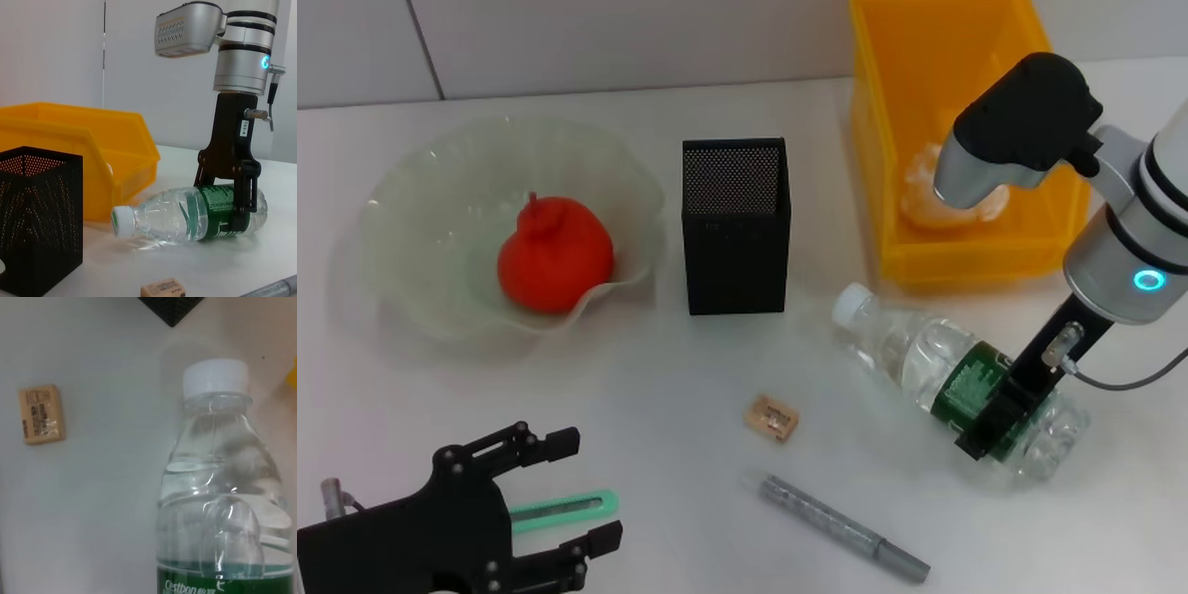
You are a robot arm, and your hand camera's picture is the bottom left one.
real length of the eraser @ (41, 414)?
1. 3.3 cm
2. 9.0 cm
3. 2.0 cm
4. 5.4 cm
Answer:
1
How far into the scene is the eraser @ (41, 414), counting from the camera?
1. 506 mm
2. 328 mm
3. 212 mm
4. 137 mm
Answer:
3
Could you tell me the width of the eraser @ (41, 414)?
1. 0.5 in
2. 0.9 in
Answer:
2
